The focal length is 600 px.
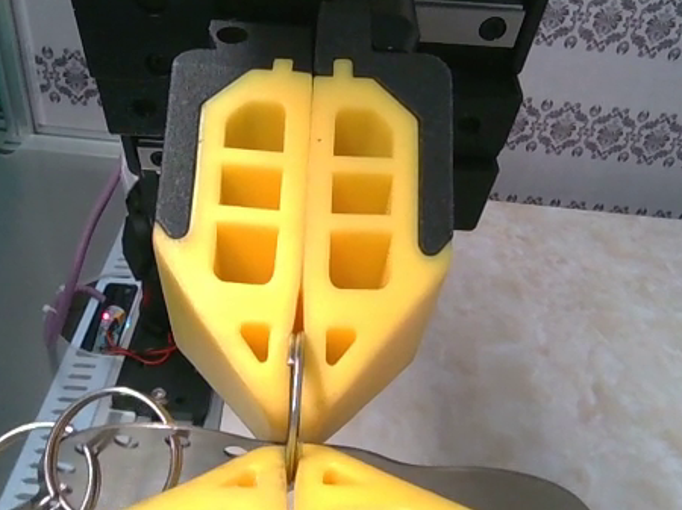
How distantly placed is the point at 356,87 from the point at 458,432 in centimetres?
39.2

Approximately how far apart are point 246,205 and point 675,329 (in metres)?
0.594

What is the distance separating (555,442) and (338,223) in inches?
16.61

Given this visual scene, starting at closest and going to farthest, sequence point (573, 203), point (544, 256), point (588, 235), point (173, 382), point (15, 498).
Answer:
point (15, 498) → point (173, 382) → point (544, 256) → point (588, 235) → point (573, 203)

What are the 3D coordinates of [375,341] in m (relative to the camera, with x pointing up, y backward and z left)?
(-0.014, -0.095, -0.005)

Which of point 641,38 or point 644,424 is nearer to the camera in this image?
point 644,424

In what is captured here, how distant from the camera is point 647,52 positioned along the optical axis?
2.303ft

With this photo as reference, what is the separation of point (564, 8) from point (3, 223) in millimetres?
629

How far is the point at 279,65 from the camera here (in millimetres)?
111

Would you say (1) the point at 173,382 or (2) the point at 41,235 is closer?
(1) the point at 173,382

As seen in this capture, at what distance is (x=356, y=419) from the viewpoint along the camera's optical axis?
44.9 centimetres

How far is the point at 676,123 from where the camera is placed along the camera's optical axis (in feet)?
2.490

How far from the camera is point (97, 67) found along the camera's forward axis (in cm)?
13.0

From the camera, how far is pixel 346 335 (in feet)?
0.316

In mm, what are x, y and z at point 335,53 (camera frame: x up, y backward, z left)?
(38, -112, 1)

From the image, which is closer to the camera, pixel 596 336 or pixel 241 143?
pixel 241 143

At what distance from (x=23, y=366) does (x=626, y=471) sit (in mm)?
455

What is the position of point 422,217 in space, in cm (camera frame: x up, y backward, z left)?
(0.6, -10.2, -1.3)

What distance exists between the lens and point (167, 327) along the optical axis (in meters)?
0.462

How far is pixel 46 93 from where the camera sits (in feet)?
2.260

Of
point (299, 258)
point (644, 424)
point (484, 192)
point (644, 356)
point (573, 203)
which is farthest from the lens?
point (573, 203)

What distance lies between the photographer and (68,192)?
614mm

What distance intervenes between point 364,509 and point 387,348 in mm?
30
